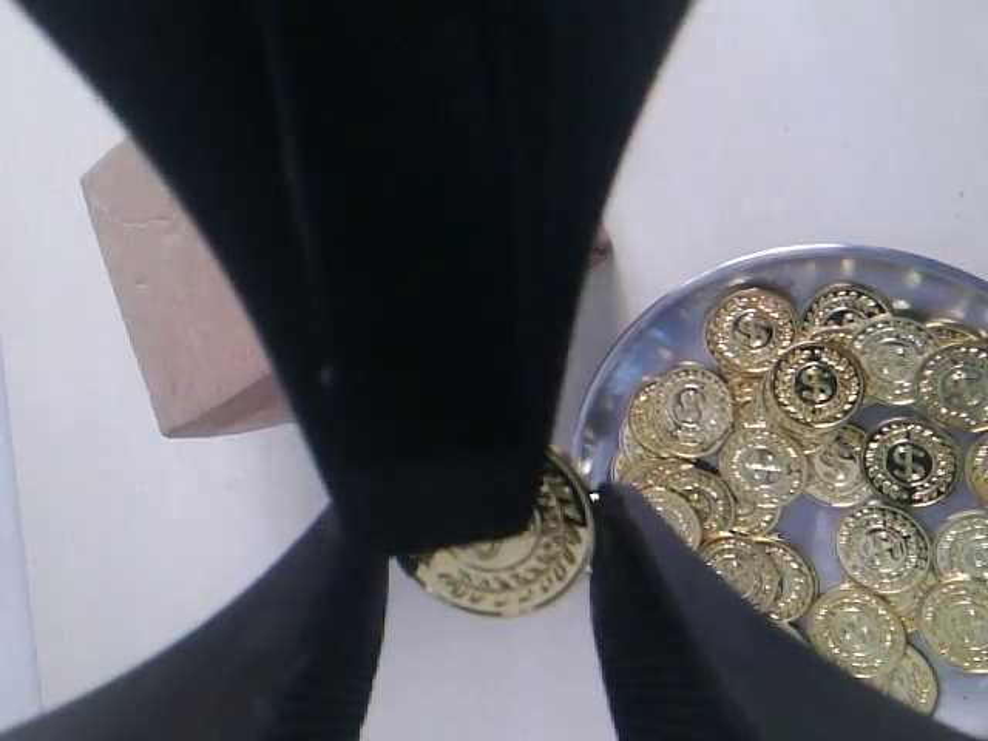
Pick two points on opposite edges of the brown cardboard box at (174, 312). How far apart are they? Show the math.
Real span ~ 14.0 cm
Edge pixels: (102, 159), (232, 434)
Span in the image = sqrt((232 - 102)**2 + (434 - 159)**2) = 304 px
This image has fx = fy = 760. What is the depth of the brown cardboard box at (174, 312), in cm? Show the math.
Distance from the camera = focal length * real span / span in the image = 760 * 14.0 / 304 = 35.0 cm
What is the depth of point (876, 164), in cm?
29.8
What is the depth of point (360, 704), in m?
0.100
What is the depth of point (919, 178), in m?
0.291
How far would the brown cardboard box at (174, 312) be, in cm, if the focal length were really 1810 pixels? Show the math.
Distance from the camera = focal length * real span / span in the image = 1810 * 14.0 / 304 = 83.4 cm
